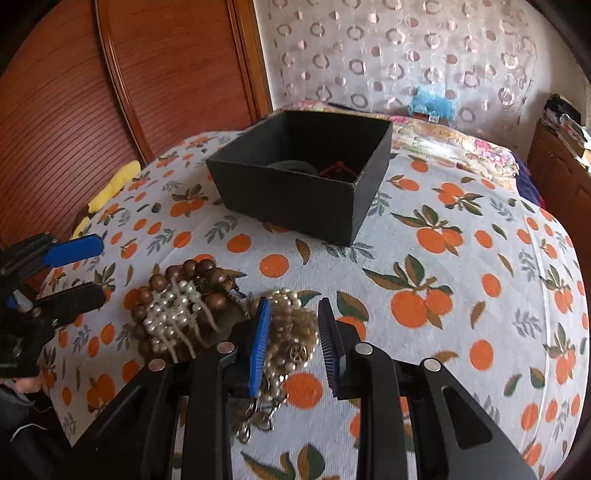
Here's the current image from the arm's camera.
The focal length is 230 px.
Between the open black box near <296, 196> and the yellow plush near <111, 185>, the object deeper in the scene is the yellow plush.
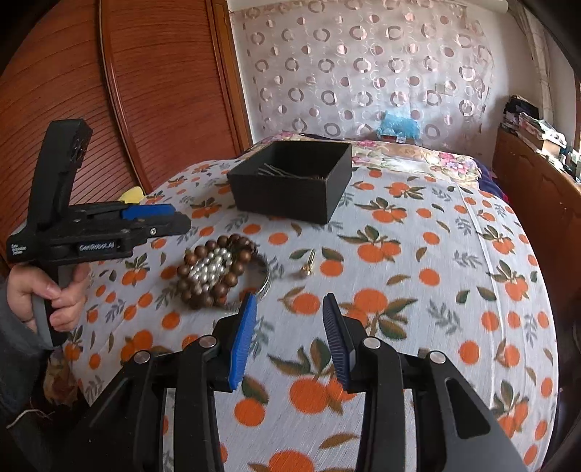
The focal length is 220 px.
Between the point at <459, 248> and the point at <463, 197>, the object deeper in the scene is the point at <463, 197>.
